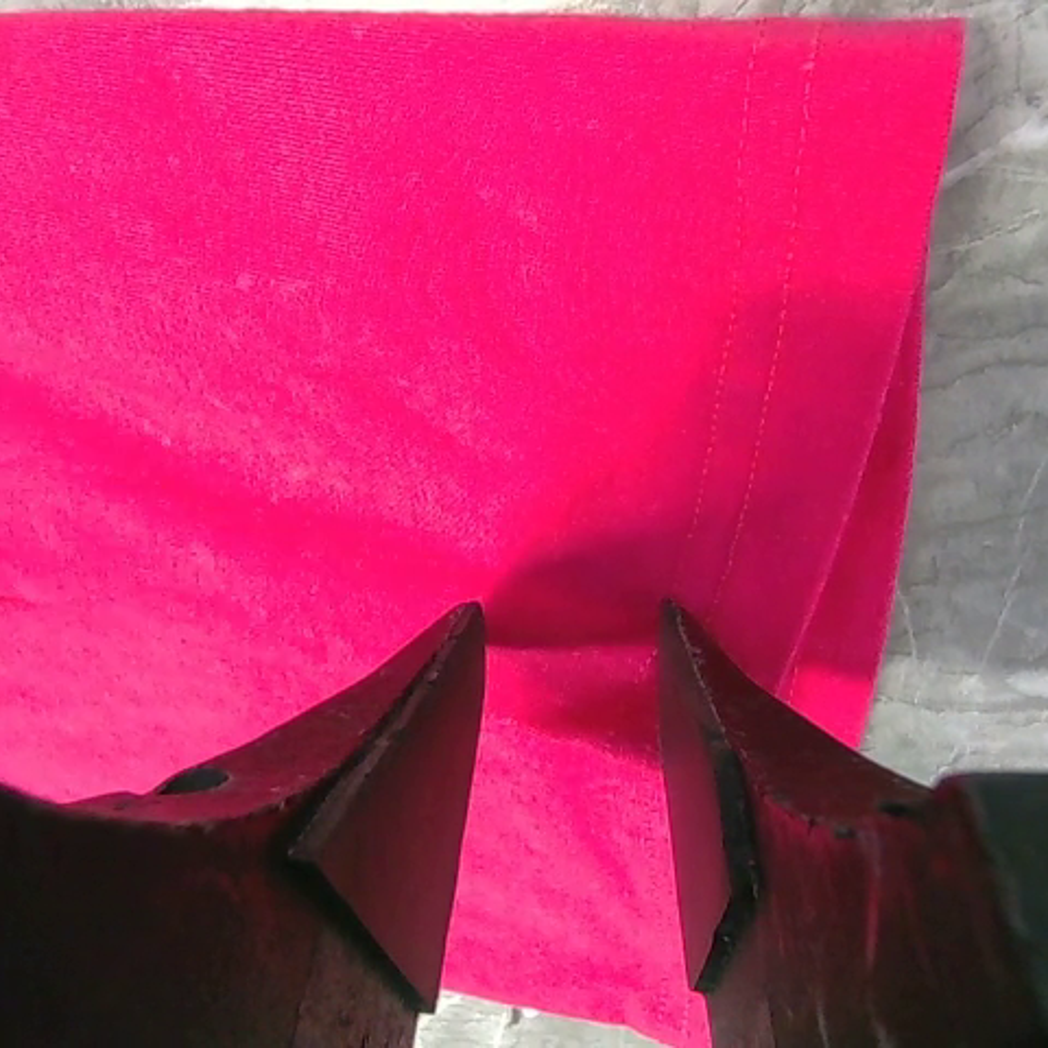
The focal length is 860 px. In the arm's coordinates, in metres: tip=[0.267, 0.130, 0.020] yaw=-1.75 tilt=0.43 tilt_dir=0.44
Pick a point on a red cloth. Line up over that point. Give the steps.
Red cloth: pixel (306, 332)
Going straight down, the gripper lands at: (568, 625)
Offset right in the image ≈ -0.037 m
Offset up in the image ≈ 0.051 m
Image right, in the arm's axes = (cos(yaw), sin(yaw)) = (cos(-1.75), sin(-1.75)) = (-0.178, -0.984)
Image up, in the arm's axes = (-sin(yaw), cos(yaw)) = (0.984, -0.178)
Move = offset right × image right + offset up × image up = -0.037 × (-0.178, -0.984) + 0.051 × (0.984, -0.178) = (0.057, 0.027) m
Target = tip + move = (0.267, 0.130) + (0.057, 0.027) = (0.324, 0.157) m
Length of the move = √(0.057² + 0.027²) = 0.063 m
Lined up before moving (within 0.02 m)? 0.063 ≥ 0.02, so no
